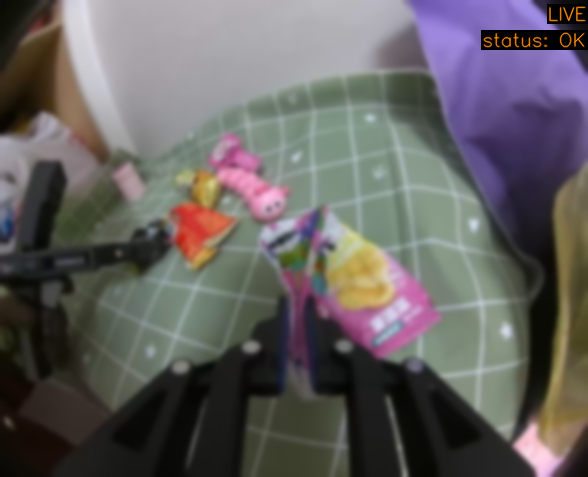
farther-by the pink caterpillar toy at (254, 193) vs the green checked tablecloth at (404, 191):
5 cm
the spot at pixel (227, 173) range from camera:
27 cm
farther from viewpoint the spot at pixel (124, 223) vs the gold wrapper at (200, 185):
The spot at pixel (124, 223)
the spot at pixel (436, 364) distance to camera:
12 cm
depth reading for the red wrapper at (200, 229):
21 cm
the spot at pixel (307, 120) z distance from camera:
26 cm
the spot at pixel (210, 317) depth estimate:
18 cm
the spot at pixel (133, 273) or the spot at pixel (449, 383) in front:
The spot at pixel (449, 383)
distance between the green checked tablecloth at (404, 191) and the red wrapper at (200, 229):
19 cm
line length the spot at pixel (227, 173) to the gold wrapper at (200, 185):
4 cm
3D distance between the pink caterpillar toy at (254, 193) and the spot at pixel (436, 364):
22 cm
